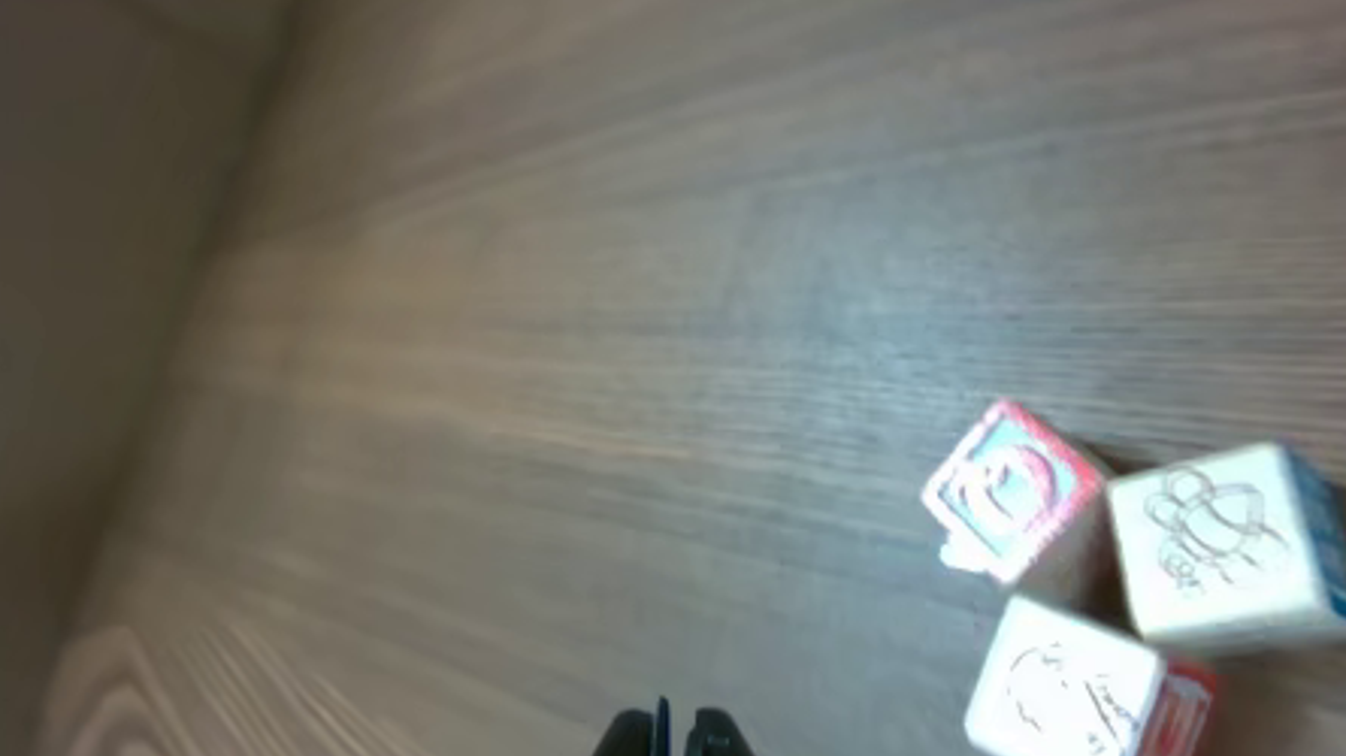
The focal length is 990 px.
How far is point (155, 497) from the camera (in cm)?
68.6
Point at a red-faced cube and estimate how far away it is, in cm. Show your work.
Pixel: (1017, 491)
Endpoints: (950, 460), (1098, 567)
Size in the image = sqrt((1098 - 950)^2 + (567 - 460)^2) = 183 px
Actual size: about 3.7 cm
Distance = focal length * actual size / size in the image = 990 * 3.7 / 183 = 20.0 cm
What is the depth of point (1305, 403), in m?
0.194
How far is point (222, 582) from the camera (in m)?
0.558
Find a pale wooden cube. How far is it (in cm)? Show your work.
Pixel: (1238, 573)
Endpoints: (1122, 572), (1342, 533)
Size in the image = sqrt((1342 - 1122)^2 + (572 - 533)^2) = 223 px
Actual size: about 3.8 cm
Distance = focal length * actual size / size in the image = 990 * 3.8 / 223 = 16.9 cm
